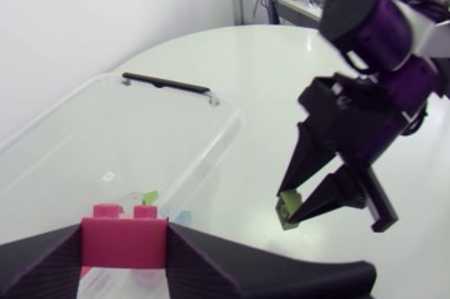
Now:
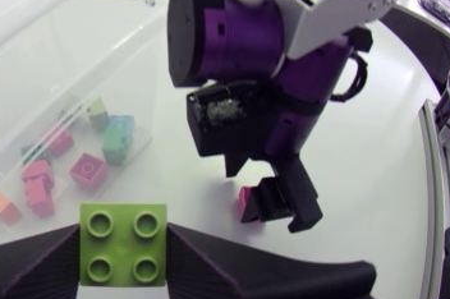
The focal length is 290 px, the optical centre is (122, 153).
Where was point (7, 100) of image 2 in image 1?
[62, 193]
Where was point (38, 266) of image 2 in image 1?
on the gripper
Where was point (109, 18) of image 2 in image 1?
[170, 114]
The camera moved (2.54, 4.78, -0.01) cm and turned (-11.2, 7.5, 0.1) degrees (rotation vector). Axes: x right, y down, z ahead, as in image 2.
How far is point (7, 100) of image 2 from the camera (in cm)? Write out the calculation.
In image 1: (62, 193)
Lens distortion: too large to triangulate
Depth by eye ≈ 32.9 cm
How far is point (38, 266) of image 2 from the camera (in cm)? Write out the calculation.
In image 1: it moves with the camera, so can't triangulate
Depth by eye ≈ 5.8 cm
